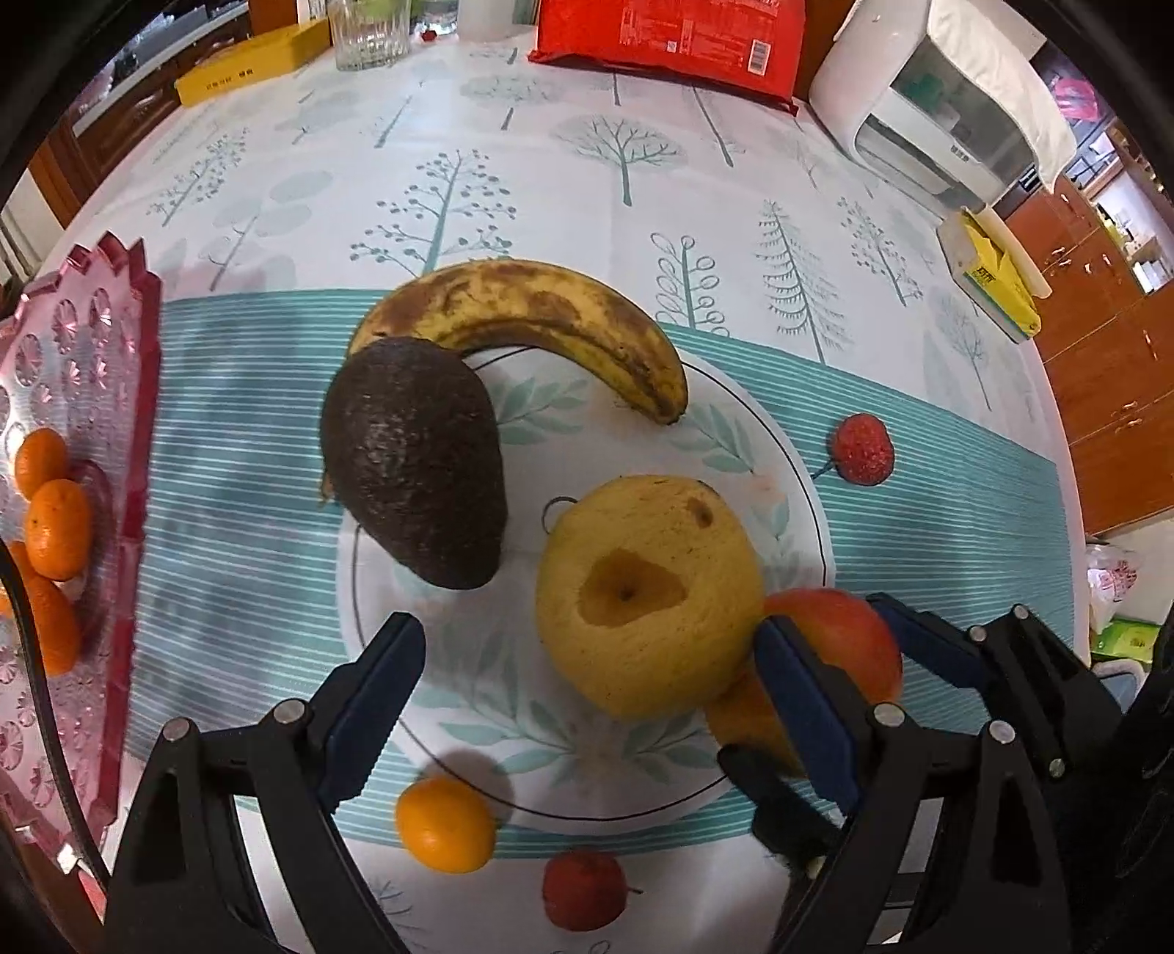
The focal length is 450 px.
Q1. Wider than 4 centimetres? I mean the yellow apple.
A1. yes

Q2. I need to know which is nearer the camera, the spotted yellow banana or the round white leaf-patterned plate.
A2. the spotted yellow banana

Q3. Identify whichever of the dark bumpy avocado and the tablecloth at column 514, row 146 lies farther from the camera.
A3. the tablecloth

